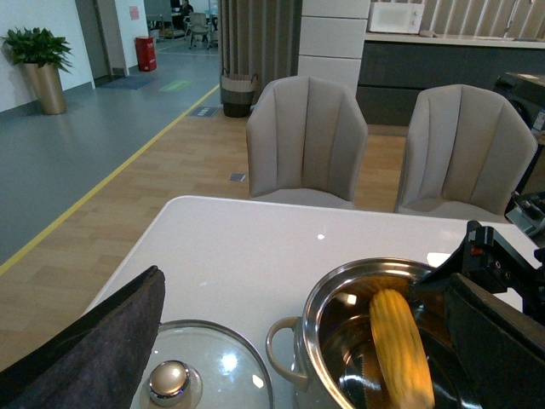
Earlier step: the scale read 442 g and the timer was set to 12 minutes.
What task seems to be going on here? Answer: A robot or gripper seems to be putting corn into a metal pot or taking it out.
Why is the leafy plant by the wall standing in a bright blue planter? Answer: The planter isn't bright blue; it is a tan or gold colour.
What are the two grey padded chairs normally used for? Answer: Sitting on
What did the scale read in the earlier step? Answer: 442 g
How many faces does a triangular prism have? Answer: A triangular prism has five faces.
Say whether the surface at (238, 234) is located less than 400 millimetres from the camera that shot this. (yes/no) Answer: no
